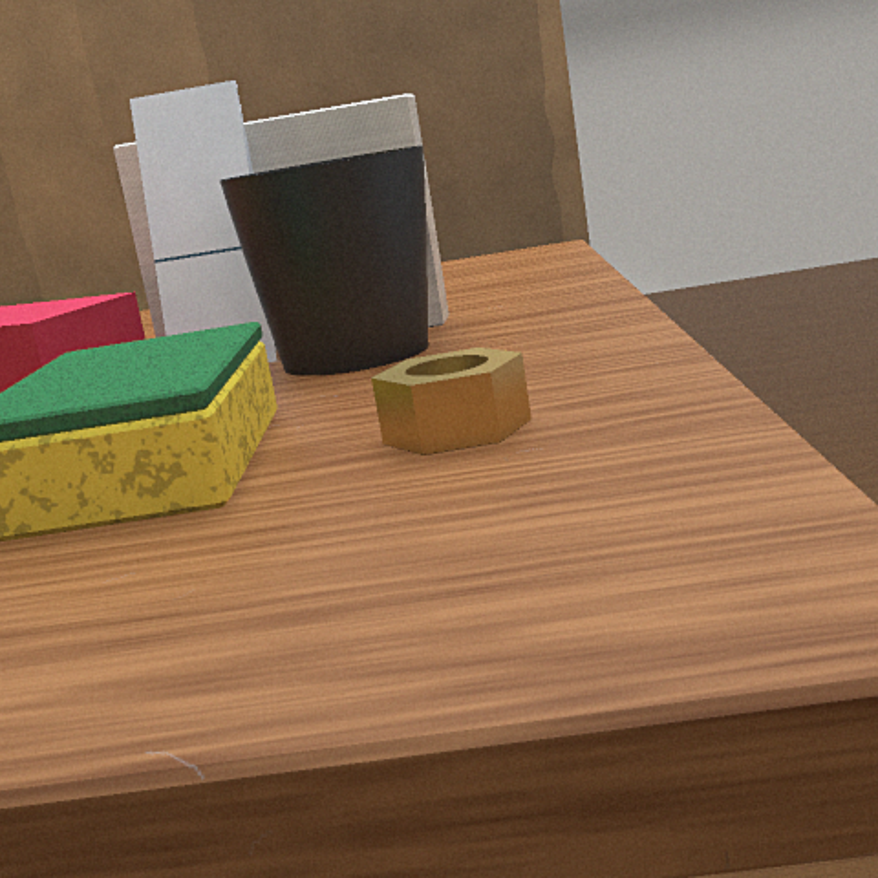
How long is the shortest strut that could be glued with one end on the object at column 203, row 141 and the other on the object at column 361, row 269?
approximately 1.0 centimeters

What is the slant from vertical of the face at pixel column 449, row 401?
approximately 0°

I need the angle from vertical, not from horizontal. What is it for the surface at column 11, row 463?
approximately 0°

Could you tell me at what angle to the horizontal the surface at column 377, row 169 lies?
approximately 84°

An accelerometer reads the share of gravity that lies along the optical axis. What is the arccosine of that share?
approximately 75°

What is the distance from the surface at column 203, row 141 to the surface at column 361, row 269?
approximately 11.6 centimeters

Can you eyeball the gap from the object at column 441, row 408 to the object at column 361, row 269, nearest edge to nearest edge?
approximately 9.8 centimeters

